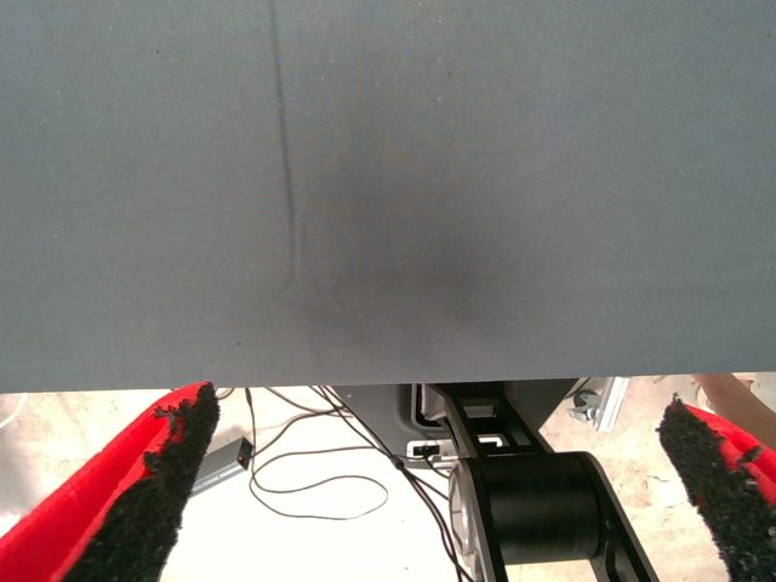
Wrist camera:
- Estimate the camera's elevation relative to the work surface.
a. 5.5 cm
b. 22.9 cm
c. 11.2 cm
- b
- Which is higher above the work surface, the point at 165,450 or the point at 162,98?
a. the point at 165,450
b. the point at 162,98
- a
